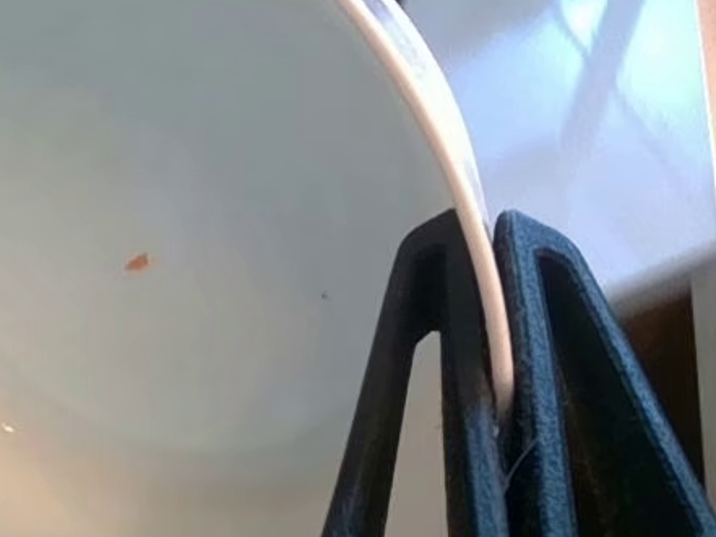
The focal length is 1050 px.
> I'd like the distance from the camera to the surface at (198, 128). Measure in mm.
Close to 158 millimetres.
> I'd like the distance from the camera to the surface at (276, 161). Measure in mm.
Close to 156 millimetres.
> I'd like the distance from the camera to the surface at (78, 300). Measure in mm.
Close to 178 millimetres.
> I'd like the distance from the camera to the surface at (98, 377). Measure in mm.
Close to 184 millimetres.
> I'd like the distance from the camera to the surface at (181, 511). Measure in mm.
Close to 184 millimetres.
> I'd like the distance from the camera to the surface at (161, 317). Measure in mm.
Close to 177 millimetres.
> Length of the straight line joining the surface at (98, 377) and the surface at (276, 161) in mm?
Straight line: 56 millimetres.
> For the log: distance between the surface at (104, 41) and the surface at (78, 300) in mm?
approx 47 millimetres
